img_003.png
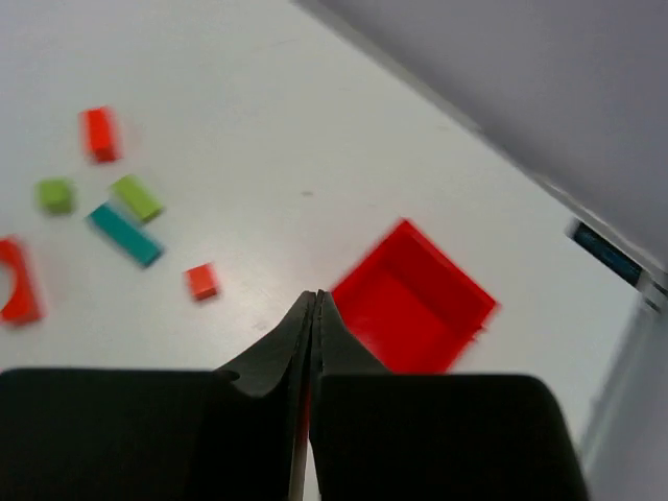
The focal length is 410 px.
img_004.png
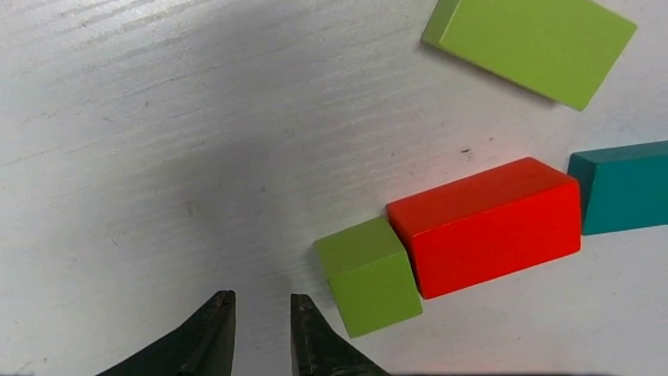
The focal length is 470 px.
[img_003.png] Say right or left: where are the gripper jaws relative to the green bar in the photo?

right

